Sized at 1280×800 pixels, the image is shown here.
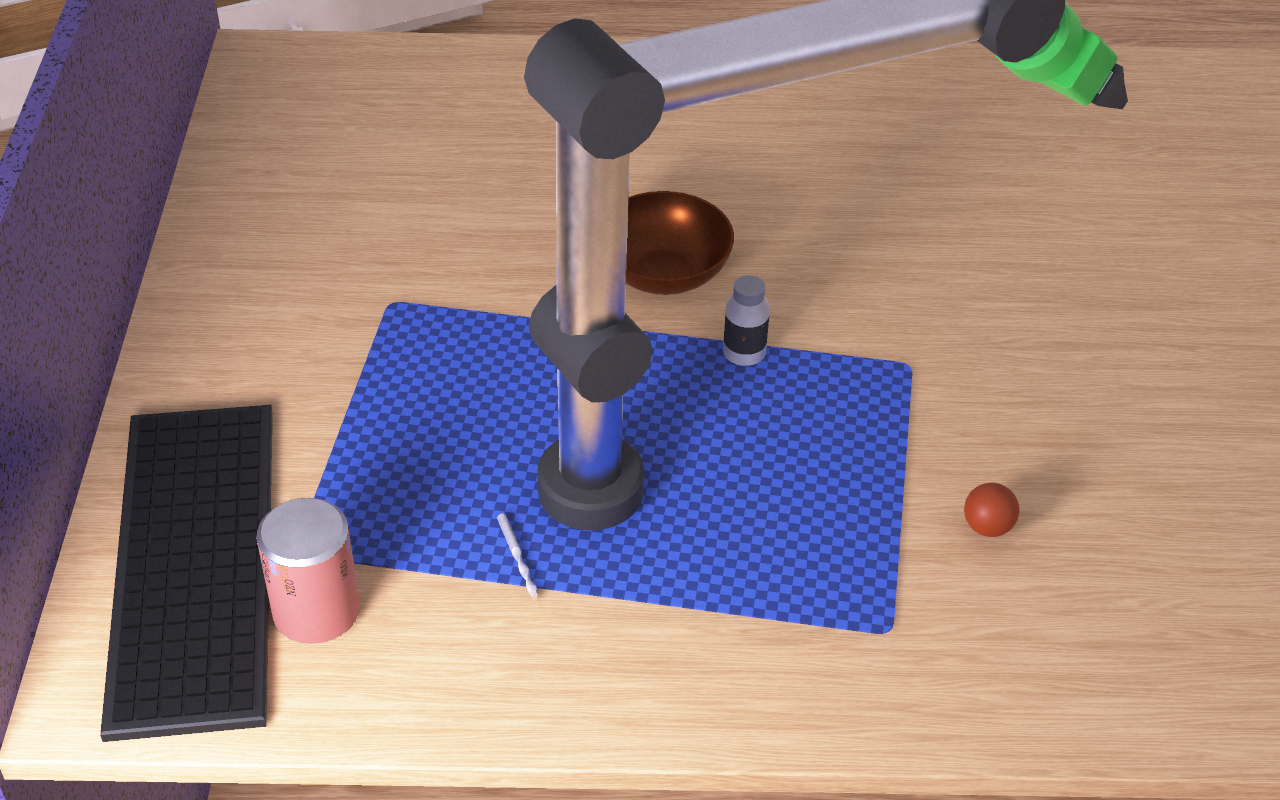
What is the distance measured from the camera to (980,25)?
57.50 inches

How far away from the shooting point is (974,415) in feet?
5.70

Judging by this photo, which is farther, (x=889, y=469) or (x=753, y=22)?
(x=889, y=469)

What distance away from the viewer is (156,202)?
1.90m

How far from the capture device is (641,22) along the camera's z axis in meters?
3.36

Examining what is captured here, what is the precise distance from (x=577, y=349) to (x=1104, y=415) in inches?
22.19

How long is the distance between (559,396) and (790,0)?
2042 mm

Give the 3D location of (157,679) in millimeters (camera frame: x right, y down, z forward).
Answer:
(-395, 229, 1487)

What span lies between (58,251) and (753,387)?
0.65 metres

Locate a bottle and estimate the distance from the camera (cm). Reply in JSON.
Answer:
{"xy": [746, 322], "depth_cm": 173.4}

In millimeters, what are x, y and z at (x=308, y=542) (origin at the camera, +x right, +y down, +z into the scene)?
(-268, 115, 1468)

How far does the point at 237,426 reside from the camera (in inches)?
66.36

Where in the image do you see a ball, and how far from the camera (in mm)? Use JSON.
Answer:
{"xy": [991, 509], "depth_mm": 1596}

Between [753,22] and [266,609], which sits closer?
[753,22]

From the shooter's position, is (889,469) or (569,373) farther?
(889,469)

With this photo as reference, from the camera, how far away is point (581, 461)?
1585mm

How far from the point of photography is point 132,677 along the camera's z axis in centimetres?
148.5

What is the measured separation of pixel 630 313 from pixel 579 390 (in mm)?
353

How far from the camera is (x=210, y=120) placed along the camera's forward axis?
204.1cm
